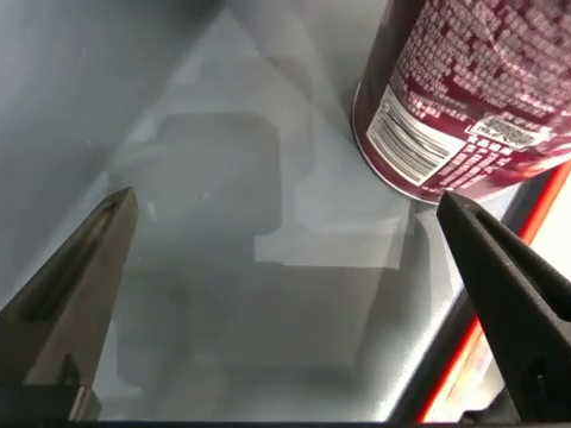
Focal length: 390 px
What's the range from the camera to the spot at pixel (415, 373) in centimetres? A rough figure will do. Answer: About 13 cm
how far away is the spot at pixel (377, 213) from the camera in this shot
Answer in centimetres. A rough figure will do. Answer: About 14 cm
How far from the camera would you say the spot at pixel (96, 252) is in centimetres? A rough figure will do. Answer: About 9 cm
